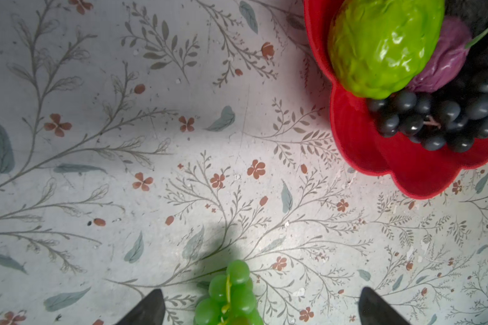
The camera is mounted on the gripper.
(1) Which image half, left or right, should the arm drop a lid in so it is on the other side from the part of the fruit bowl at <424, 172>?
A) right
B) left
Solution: B) left
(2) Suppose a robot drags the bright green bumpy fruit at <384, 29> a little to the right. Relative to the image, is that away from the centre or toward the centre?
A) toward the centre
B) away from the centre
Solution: B) away from the centre
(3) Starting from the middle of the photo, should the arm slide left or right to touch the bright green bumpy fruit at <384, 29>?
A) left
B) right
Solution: B) right
